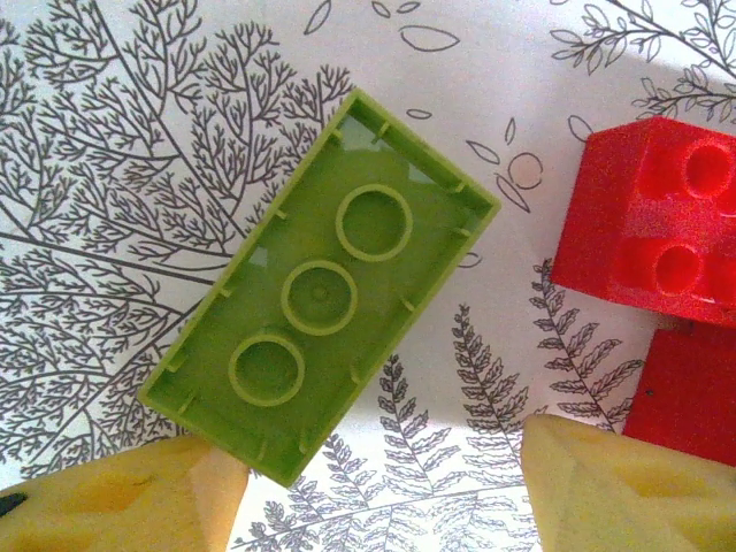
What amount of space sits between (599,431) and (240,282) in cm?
7.1

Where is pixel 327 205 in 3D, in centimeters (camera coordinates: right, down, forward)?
(-0.8, -1.3, 8.2)

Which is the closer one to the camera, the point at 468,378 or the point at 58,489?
the point at 58,489

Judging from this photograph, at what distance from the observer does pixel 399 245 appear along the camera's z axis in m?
0.077

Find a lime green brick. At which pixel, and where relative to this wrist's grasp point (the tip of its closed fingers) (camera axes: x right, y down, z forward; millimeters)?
[320, 294], offset (-11, -31, -11)

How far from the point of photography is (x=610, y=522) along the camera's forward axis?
6.0 centimetres

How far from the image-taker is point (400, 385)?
95 mm

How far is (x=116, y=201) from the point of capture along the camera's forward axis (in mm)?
84

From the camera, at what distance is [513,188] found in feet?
0.299

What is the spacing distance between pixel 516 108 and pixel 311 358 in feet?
0.208

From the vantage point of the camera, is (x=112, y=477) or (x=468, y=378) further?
(x=468, y=378)

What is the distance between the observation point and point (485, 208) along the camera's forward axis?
80mm

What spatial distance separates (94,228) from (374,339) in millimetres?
57

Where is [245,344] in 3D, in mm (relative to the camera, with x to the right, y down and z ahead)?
(-22, 12, 76)

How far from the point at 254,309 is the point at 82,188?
40 millimetres

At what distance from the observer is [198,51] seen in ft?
0.268

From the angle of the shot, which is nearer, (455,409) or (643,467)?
(643,467)

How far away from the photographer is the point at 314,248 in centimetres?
8.2

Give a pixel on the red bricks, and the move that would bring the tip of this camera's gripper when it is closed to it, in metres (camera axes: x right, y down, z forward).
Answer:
[660,219], offset (0.046, -0.044, -0.020)
